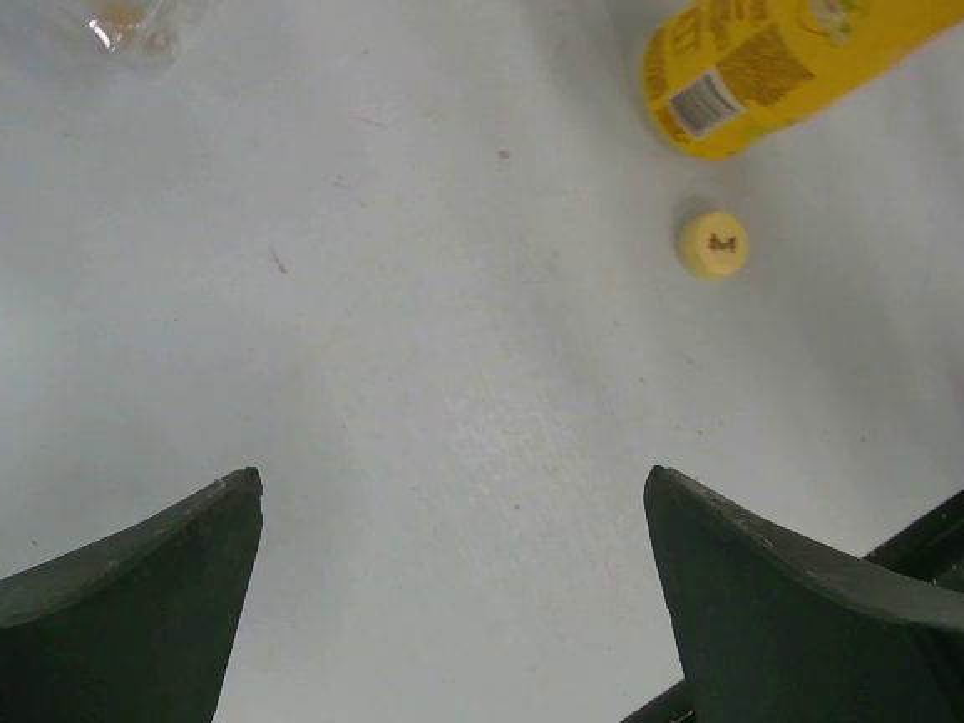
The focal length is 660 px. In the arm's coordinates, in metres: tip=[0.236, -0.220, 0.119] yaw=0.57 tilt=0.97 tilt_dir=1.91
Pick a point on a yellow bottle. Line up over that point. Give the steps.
Yellow bottle: pixel (735, 71)
Where the gripper would land: (364, 467)
Offset right in the picture ≈ 0.130 m
Offset up in the picture ≈ 0.149 m
Picture right, in the arm's axes = (cos(yaw), sin(yaw)) = (cos(0.57), sin(0.57)) = (0.842, 0.540)
Picture up, in the arm's axes = (-sin(yaw), cos(yaw)) = (-0.540, 0.842)
Move = offset right × picture right + offset up × picture up = 0.130 × (0.842, 0.540) + 0.149 × (-0.540, 0.842) = (0.029, 0.196) m
Target = tip + move = (0.236, -0.220) + (0.029, 0.196) = (0.265, -0.024) m
Length of the move = √(0.029² + 0.196²) = 0.198 m
Lined up to begin with (within 0.02 m)? 0.198 ≥ 0.02, so no
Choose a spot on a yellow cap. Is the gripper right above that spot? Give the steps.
Yellow cap: pixel (713, 243)
Where the gripper would land: (364, 467)
Offset right in the picture ≈ 0.159 m
Offset up in the picture ≈ 0.099 m
Picture right, in the arm's axes = (cos(yaw), sin(yaw)) = (cos(0.57), sin(0.57)) = (0.842, 0.540)
Picture up, in the arm's axes = (-sin(yaw), cos(yaw)) = (-0.540, 0.842)
Move = offset right × picture right + offset up × picture up = 0.159 × (0.842, 0.540) + 0.099 × (-0.540, 0.842) = (0.080, 0.169) m
Target = tip + move = (0.236, -0.220) + (0.080, 0.169) = (0.316, -0.051) m
Length of the move = √(0.080² + 0.169²) = 0.187 m
Lined up (within 0.02 m)? 0.187 ≥ 0.02, so no
